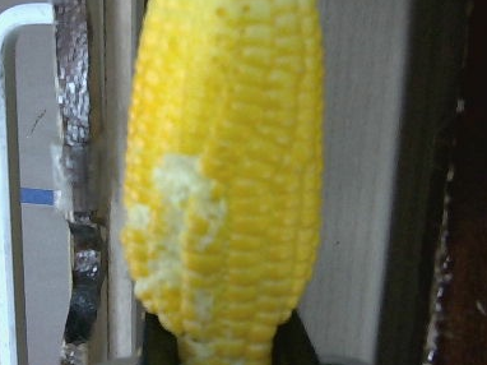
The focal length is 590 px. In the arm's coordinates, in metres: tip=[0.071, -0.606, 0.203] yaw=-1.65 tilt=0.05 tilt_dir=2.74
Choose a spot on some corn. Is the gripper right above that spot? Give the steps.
Corn: at (223, 155)
Where the gripper would land: (217, 331)
Offset right in the picture ≈ 0.000 m
Offset up in the picture ≈ 0.055 m
Picture right, in the arm's axes = (cos(yaw), sin(yaw)) = (cos(-1.65), sin(-1.65)) = (-0.079, -0.997)
Picture up, in the arm's axes = (-sin(yaw), cos(yaw)) = (0.997, -0.079)
Move = offset right × picture right + offset up × picture up = 0.000 × (-0.079, -0.997) + 0.055 × (0.997, -0.079) = (0.055, -0.004) m
New position = tip + move = (0.071, -0.606) + (0.055, -0.004) = (0.126, -0.610) m
Length of the move = √(0.055² + (-0.004)²) = 0.055 m
Lined up (within 0.02 m)? 0.055 ≥ 0.02, so no
